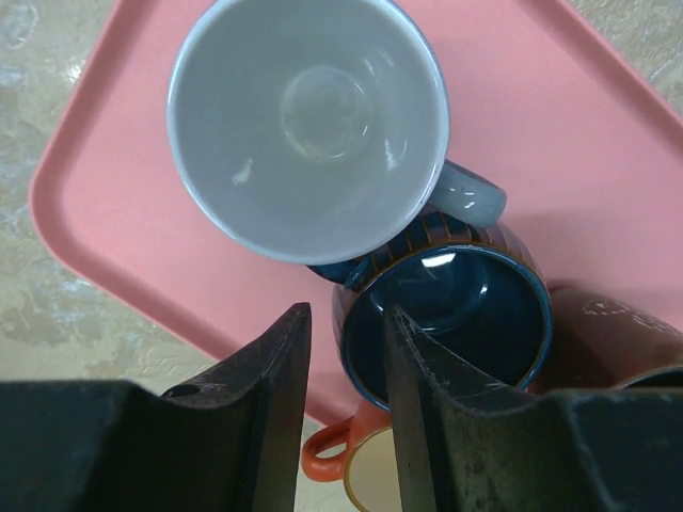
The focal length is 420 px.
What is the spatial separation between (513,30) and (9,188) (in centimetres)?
24.2

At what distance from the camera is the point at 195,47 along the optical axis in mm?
96

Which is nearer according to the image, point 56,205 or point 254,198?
point 254,198

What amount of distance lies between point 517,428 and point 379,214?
3.26 inches

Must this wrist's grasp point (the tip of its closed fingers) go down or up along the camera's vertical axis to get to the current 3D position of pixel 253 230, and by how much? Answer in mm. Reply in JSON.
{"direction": "up", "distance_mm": 26}

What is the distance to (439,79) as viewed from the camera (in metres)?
0.097

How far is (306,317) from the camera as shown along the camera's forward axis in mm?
131

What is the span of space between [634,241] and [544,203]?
0.164 ft

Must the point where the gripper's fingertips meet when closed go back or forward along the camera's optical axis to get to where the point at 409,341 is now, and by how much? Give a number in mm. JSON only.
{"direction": "back", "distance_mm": 45}

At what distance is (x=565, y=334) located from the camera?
0.545 ft

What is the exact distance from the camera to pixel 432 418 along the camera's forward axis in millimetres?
62

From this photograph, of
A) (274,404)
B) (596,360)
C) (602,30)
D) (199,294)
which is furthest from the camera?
(199,294)

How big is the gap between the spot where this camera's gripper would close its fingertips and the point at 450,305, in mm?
78

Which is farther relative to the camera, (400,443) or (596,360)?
(596,360)

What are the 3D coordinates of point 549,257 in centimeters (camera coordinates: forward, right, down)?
(20.4, 9.7, -0.2)

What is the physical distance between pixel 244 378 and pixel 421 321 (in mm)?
140

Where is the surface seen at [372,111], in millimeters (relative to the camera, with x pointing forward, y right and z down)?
(175, 10, -63)

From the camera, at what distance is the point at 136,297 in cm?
21.2

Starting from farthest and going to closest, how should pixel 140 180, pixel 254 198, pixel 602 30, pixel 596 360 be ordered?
pixel 140 180
pixel 602 30
pixel 596 360
pixel 254 198

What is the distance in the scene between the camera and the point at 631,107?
177 mm

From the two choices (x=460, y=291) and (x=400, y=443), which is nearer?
(x=400, y=443)

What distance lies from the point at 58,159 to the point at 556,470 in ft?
0.736

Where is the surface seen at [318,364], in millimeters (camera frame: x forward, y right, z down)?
(229, -17, 55)

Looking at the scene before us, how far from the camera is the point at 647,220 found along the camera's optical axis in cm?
19.6

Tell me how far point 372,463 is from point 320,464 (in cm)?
2.6

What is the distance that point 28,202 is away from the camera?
8.03 inches

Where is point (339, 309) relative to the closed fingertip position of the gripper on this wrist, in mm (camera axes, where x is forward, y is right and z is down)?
(10, -2, 0)
